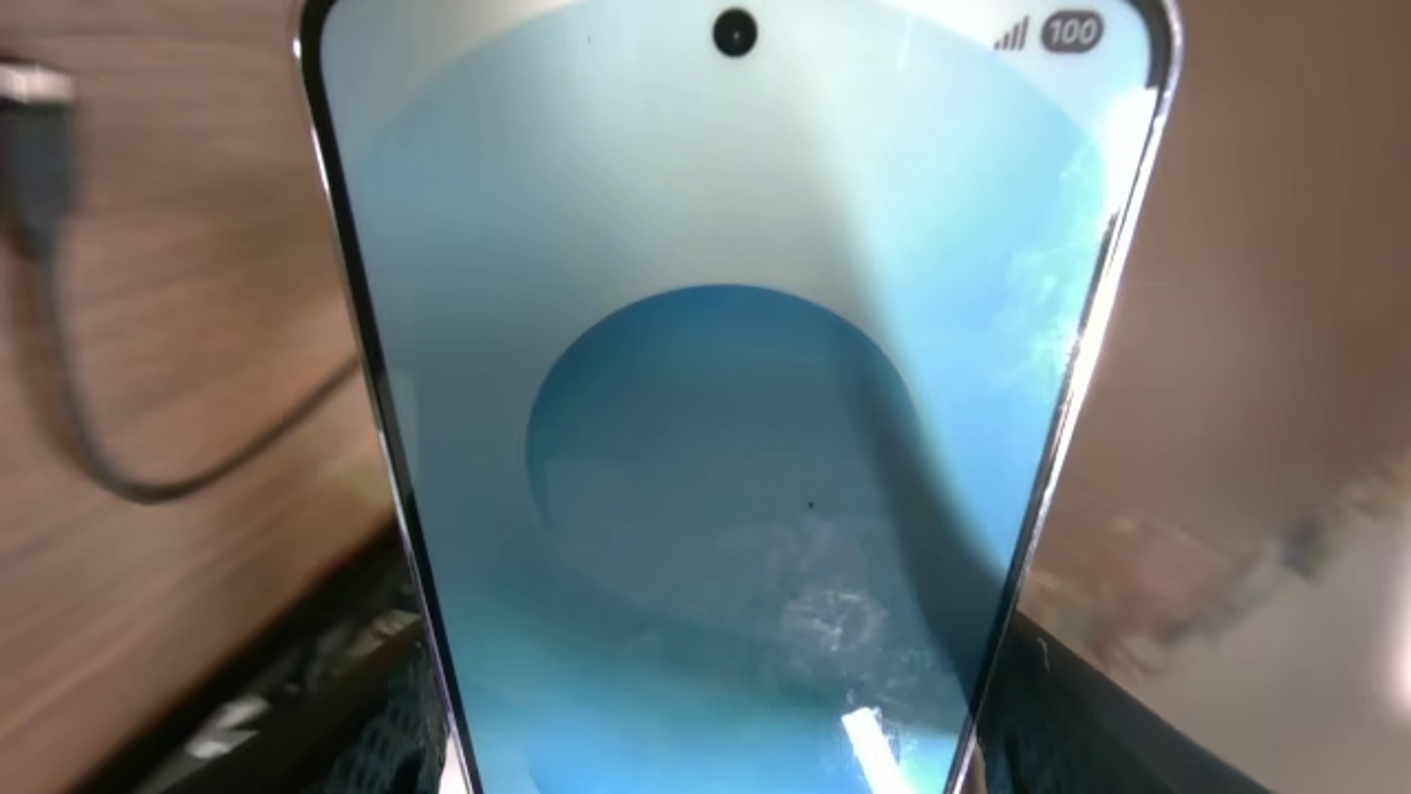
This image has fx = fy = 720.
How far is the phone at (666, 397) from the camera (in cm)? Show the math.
True size ≈ 7.1 cm
Edge pixels: (373, 397), (1079, 397)
Size in the image = 1079 - 373 = 706 px
Distance = focal length × true size / size in the image = 720 × 7.1 / 706 = 7.2 cm
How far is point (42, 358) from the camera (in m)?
0.160
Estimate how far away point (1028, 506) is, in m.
0.076
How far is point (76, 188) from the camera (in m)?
0.143
